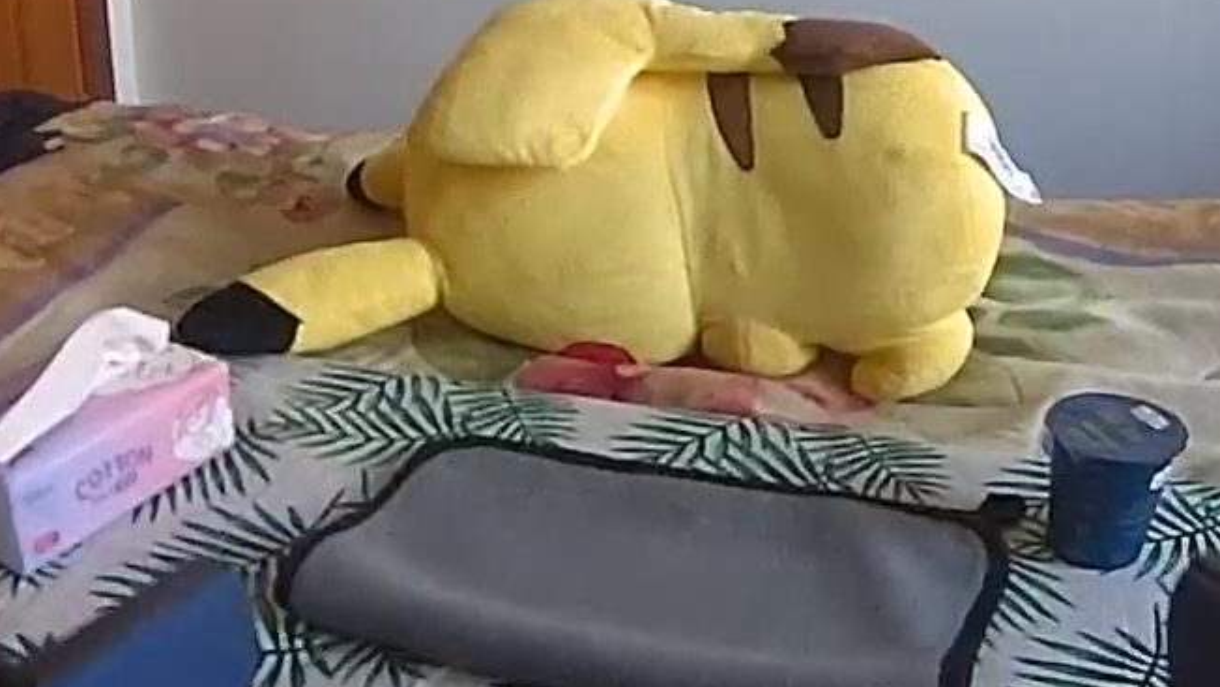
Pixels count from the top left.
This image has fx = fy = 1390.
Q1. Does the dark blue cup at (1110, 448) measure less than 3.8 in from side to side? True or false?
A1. True.

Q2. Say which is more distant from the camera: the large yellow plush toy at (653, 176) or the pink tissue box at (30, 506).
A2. The large yellow plush toy.

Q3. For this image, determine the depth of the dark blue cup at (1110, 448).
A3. 24 in.

